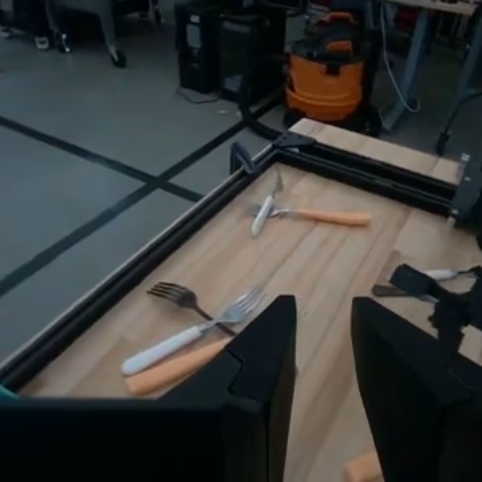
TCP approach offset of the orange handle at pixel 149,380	254 mm
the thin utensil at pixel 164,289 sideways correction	Left: 161 mm
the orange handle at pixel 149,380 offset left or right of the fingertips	Left: 149 mm
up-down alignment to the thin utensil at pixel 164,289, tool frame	Down: 169 mm
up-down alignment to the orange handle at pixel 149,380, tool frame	Down: 213 mm
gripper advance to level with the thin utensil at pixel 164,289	366 mm
